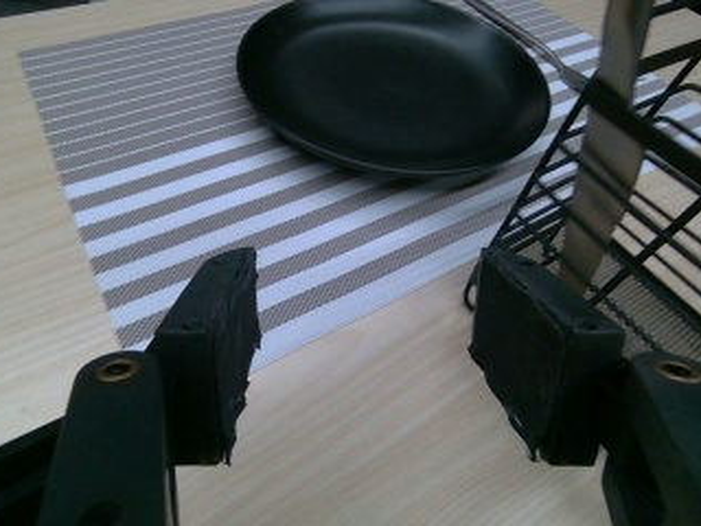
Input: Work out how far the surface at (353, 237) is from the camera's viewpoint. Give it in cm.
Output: 26.2 cm
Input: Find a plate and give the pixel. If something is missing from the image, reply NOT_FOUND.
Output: (391, 75)
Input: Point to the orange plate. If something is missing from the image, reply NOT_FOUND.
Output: NOT_FOUND
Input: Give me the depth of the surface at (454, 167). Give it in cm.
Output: 27.5 cm
